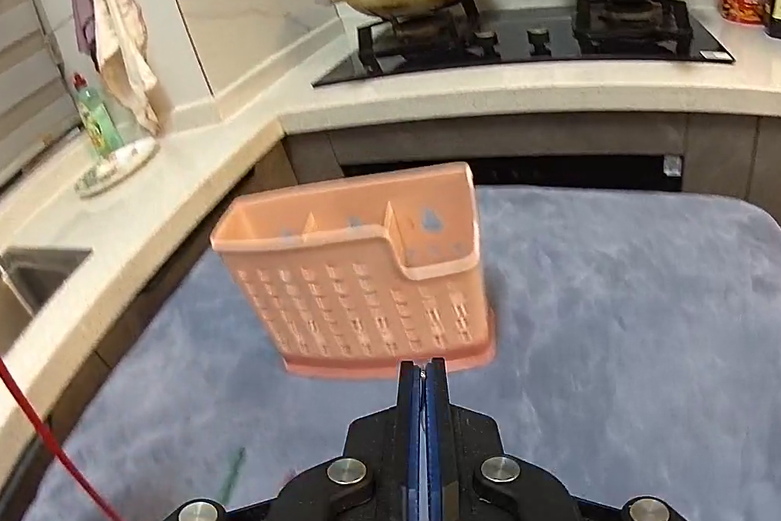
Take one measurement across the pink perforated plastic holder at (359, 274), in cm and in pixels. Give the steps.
Actual span ≈ 16.2 cm
Edge pixels: (337, 180), (365, 377)
Apparent span = sqrt((365 - 337)^2 + (377 - 180)^2) = 199 px
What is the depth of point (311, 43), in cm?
109.7
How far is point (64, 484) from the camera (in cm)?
33.4
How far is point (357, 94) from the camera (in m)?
0.768
